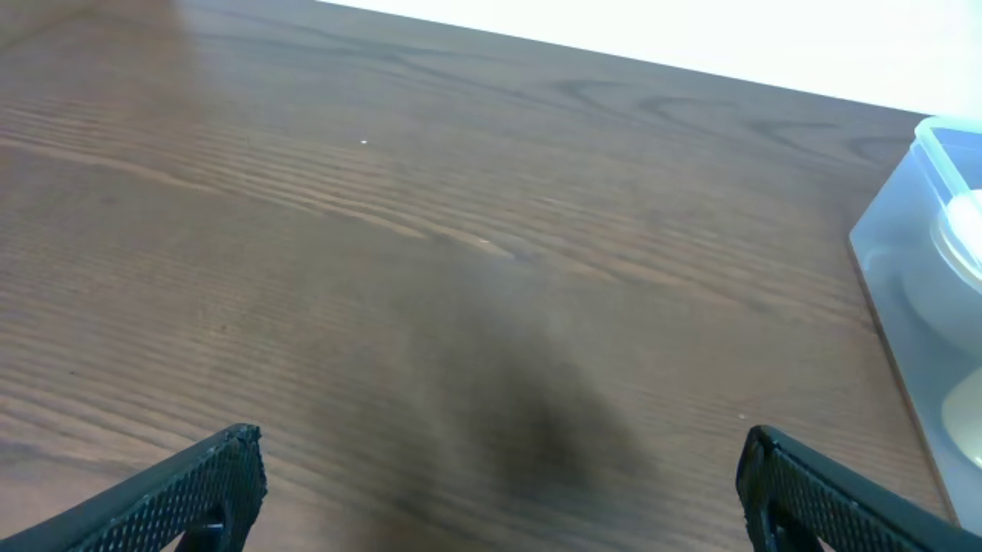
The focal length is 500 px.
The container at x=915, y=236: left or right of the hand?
right

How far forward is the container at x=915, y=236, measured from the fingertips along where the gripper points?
approx. 22.3 centimetres

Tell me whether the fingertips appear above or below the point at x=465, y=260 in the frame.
below

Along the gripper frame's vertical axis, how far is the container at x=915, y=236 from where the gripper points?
down by 4.4 centimetres

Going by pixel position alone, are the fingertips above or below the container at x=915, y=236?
below

